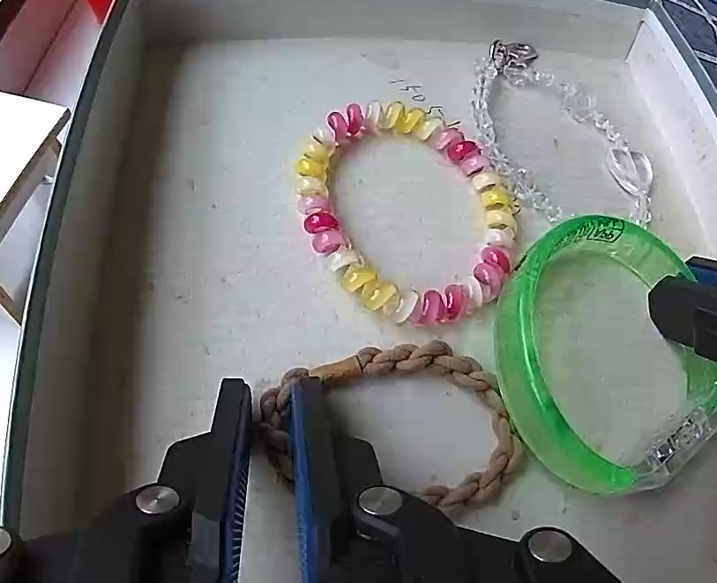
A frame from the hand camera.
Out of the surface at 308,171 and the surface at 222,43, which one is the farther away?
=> The surface at 222,43 is more distant.
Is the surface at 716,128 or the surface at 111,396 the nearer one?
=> The nearer one is the surface at 111,396.
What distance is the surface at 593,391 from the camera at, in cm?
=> Around 13.8 cm.
